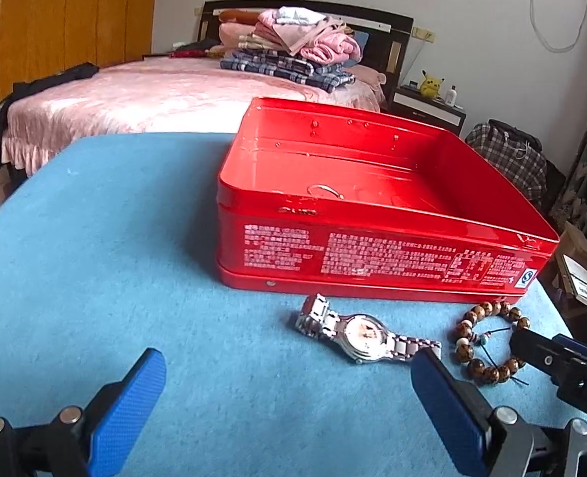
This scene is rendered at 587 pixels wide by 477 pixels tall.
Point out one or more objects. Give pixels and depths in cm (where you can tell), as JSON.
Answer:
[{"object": "wardrobe", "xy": [38, 31]}, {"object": "silver wristwatch", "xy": [365, 333], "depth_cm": 15.8}, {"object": "blue cloth table", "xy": [113, 266], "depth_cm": 17.8}, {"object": "thin ring", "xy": [327, 189]}, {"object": "open red tin box", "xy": [388, 251], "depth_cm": 16.4}, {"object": "bed", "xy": [168, 96], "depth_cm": 75.2}]

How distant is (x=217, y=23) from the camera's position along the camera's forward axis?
7.726 ft

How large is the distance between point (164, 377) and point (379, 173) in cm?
31.8

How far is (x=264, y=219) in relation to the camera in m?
0.15

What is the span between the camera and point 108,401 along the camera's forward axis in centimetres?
6.5

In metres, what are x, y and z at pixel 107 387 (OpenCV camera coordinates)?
(-0.055, 0.043, 0.071)

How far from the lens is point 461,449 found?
58mm

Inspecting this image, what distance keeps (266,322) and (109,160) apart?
27.9cm

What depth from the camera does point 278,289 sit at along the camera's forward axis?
179mm

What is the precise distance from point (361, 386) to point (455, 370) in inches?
2.45

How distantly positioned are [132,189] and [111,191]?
0.02 meters

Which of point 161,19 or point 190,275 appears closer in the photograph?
point 190,275

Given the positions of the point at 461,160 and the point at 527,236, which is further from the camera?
the point at 461,160

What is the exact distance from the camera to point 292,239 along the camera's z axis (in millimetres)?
158

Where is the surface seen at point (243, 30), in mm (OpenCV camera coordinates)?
(-272, -1189, 1442)

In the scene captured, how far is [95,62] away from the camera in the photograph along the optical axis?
2.30m

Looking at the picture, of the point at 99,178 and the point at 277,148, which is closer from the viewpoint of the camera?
the point at 99,178

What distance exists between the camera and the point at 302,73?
120.2 centimetres
